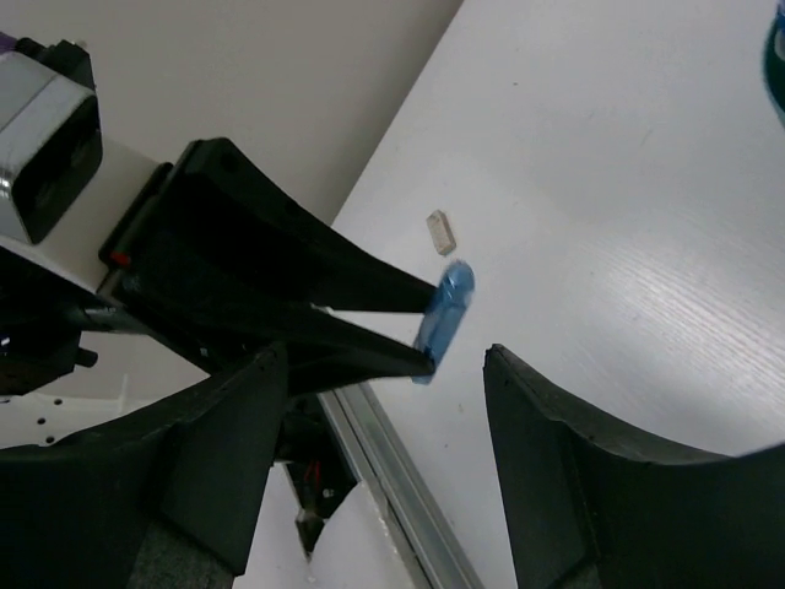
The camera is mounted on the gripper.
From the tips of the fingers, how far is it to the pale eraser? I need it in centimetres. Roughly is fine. 42
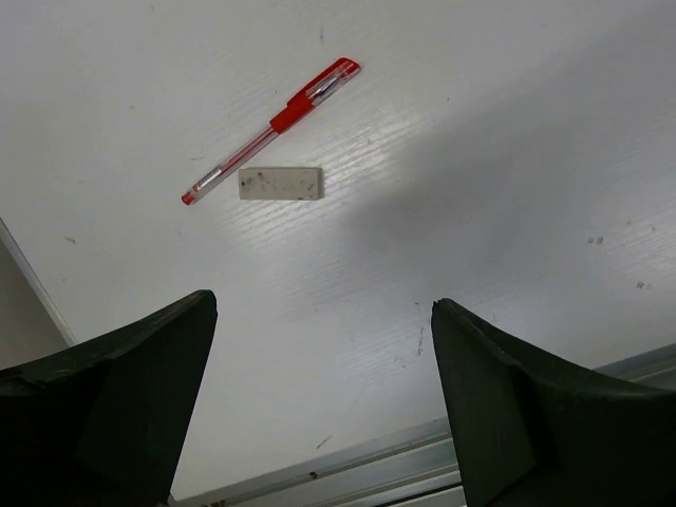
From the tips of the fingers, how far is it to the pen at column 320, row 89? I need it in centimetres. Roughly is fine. 17
